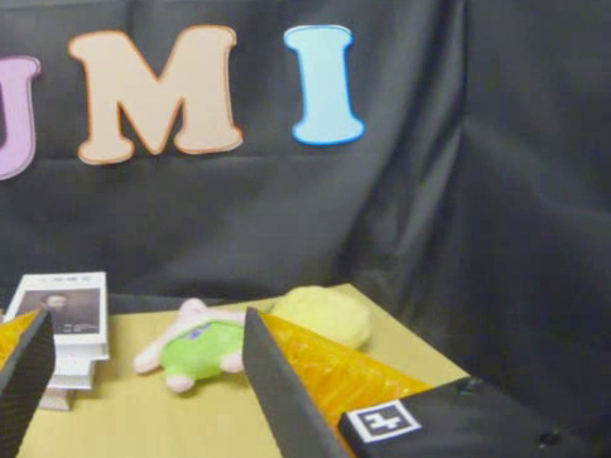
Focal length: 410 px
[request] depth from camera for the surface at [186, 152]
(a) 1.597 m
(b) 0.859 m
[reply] b
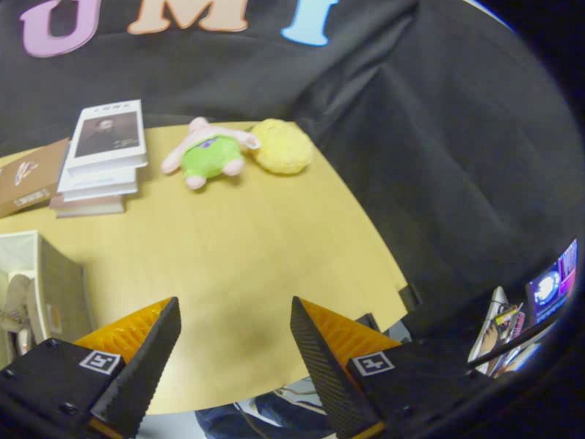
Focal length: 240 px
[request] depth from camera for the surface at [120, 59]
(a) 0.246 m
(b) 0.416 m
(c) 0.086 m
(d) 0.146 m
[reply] b
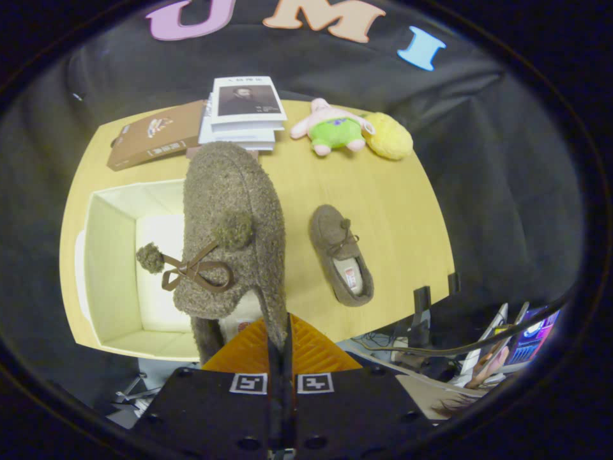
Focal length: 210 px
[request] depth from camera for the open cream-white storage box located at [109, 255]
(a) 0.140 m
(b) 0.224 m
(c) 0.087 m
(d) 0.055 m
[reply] b
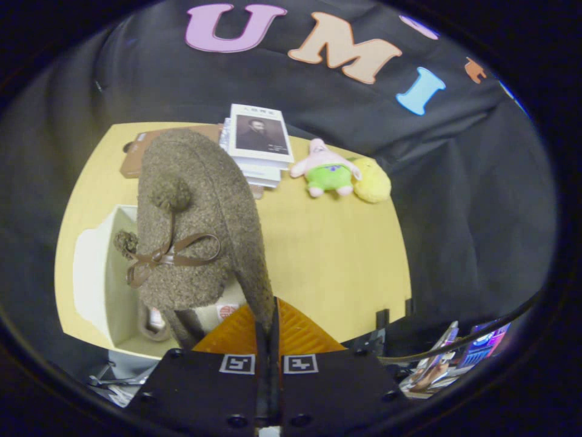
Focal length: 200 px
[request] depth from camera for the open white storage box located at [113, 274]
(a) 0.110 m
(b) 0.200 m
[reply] b
